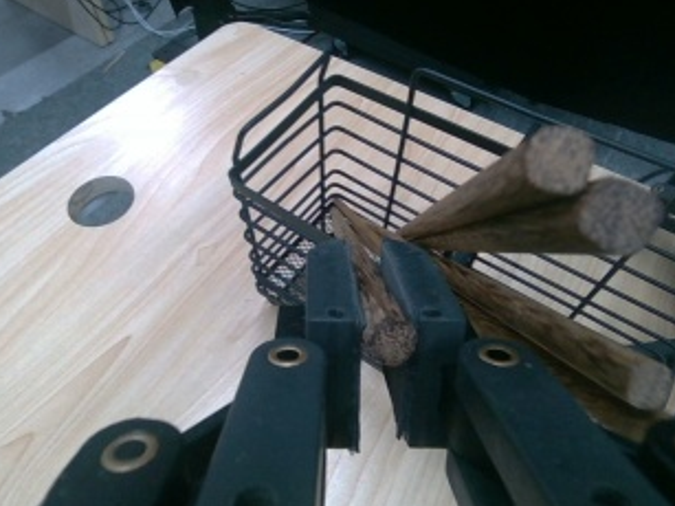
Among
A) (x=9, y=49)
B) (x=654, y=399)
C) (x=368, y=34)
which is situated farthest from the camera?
(x=9, y=49)

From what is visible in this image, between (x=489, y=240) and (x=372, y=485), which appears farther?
(x=372, y=485)

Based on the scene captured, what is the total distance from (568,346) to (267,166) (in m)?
0.327

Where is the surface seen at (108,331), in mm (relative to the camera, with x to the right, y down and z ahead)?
(-144, 49, 293)

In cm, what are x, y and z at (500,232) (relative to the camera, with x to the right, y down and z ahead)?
(2.1, -0.3, 6.3)

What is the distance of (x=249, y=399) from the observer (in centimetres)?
6.0

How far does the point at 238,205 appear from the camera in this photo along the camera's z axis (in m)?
0.351

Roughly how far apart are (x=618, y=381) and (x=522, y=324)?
0.021 metres

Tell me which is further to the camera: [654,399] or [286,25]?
[286,25]

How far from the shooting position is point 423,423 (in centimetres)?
8.1

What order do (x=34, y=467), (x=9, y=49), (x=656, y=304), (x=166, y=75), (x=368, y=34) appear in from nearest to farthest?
(x=34, y=467) < (x=656, y=304) < (x=166, y=75) < (x=368, y=34) < (x=9, y=49)

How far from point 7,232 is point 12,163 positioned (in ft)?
3.533

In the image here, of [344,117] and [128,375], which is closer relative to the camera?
[128,375]

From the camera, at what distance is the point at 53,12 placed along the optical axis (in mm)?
1515

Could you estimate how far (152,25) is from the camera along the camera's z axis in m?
1.548

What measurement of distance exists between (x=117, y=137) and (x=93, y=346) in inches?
7.47

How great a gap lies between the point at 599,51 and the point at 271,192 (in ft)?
2.914

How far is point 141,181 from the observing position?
14.29 inches

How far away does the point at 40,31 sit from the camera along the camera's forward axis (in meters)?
1.534

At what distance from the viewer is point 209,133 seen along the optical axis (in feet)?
1.294

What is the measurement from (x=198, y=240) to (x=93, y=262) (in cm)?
7.3

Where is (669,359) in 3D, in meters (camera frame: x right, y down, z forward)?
(0.168, 0.054, 0.248)

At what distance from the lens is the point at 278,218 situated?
0.197 m
